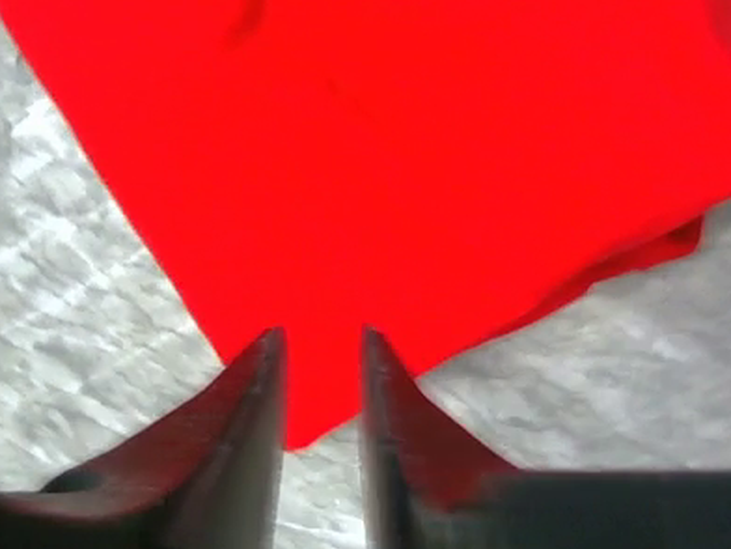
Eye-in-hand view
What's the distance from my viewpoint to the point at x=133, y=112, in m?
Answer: about 0.266 m
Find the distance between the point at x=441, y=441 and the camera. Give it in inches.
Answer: about 3.6 in
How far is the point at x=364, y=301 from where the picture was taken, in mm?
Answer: about 256 mm
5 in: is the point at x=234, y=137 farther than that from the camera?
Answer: yes
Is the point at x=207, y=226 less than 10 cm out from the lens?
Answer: no
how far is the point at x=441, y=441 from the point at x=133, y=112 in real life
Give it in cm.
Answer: about 21.5 cm
